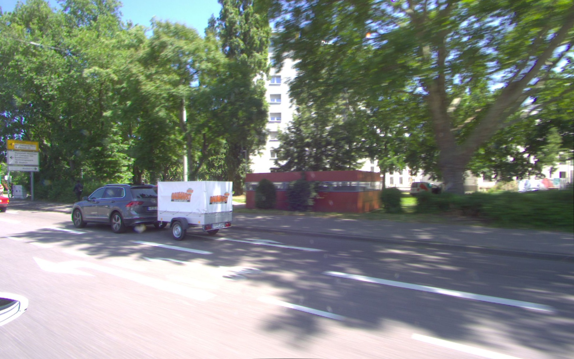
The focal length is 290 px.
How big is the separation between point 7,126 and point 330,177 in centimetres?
3128

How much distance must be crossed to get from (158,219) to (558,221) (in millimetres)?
12545

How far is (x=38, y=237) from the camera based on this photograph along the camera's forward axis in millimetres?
8887

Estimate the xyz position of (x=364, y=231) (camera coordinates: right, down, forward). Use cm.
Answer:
(242, 141, 921)

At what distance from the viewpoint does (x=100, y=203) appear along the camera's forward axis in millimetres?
10606

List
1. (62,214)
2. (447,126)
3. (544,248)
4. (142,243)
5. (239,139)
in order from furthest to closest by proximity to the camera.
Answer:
(239,139) > (62,214) > (447,126) > (142,243) > (544,248)

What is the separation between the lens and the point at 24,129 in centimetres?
3058

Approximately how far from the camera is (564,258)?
20.0 feet

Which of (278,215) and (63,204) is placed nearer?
(278,215)

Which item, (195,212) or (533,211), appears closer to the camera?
(195,212)

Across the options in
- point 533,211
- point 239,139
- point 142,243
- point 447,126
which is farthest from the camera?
point 239,139

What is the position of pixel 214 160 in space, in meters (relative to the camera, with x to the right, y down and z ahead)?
(-18.23, -5.77, 73.37)

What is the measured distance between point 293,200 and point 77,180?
20.8 meters

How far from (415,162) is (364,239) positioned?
27110 millimetres

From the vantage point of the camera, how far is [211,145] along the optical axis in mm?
22732

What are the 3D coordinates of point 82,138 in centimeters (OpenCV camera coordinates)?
(-1740, -379, 2491)

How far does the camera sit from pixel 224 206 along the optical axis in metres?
8.47

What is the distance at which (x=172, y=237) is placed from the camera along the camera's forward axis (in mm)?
9013

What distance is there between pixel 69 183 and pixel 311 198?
23.0 metres

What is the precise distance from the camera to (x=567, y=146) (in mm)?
25803

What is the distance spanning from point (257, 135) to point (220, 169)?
54.8 m

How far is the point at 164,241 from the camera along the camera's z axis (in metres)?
8.35
